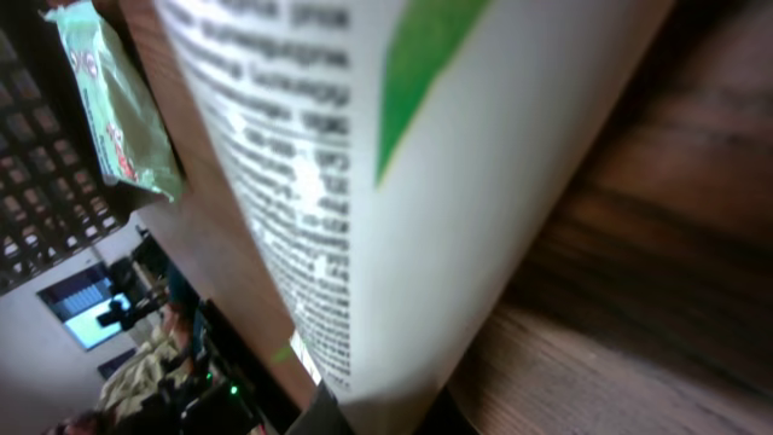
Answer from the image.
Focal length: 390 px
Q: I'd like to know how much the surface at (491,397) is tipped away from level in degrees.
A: ~0 degrees
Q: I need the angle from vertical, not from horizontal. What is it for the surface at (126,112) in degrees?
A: ~2 degrees
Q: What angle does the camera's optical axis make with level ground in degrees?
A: ~32 degrees
